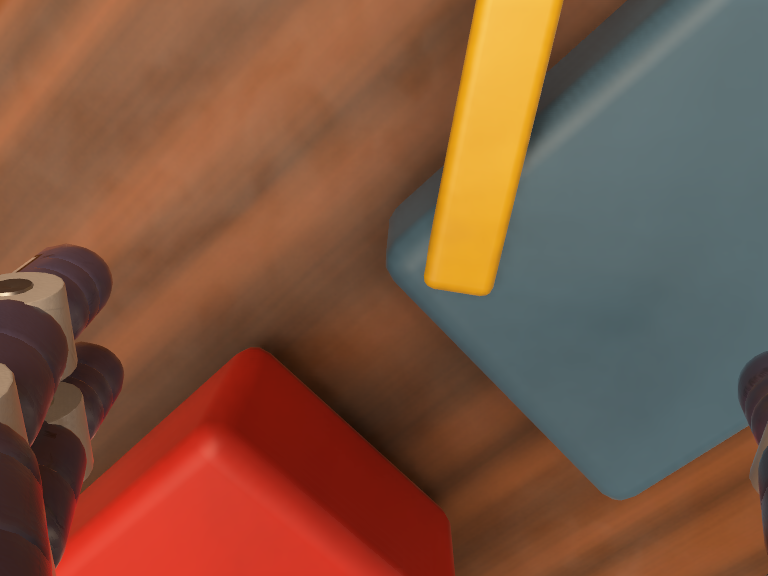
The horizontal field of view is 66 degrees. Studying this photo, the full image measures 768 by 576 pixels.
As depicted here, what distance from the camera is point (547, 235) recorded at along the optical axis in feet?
0.570

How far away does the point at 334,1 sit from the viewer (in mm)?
212

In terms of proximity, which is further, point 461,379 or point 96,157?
point 461,379

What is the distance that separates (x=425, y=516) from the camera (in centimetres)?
25.6

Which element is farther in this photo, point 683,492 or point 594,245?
point 683,492

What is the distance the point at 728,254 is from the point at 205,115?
18.7cm

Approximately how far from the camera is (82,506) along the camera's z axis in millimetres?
244

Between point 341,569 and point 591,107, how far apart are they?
0.554ft

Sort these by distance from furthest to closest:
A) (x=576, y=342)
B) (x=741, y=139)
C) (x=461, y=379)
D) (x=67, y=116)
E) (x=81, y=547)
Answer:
(x=461, y=379) > (x=67, y=116) > (x=81, y=547) > (x=576, y=342) > (x=741, y=139)

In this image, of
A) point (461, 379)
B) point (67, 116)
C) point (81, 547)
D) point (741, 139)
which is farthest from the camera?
point (461, 379)

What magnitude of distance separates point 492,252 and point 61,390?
115mm

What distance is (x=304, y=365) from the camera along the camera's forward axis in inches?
10.51

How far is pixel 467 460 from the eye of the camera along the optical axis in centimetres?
28.3

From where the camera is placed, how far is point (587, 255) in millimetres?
176

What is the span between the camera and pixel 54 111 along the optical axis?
0.229m

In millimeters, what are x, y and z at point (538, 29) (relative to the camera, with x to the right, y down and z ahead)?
(39, -66, 151)

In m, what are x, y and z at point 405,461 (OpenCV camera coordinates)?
(0.010, 0.083, 0.285)

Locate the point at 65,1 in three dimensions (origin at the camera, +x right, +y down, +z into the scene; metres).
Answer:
(-0.116, -0.104, 0.215)

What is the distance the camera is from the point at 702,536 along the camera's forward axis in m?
0.295

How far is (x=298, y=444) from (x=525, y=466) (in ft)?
0.400

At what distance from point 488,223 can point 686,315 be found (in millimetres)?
69

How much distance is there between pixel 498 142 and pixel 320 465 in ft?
0.435

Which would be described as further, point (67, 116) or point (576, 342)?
point (67, 116)
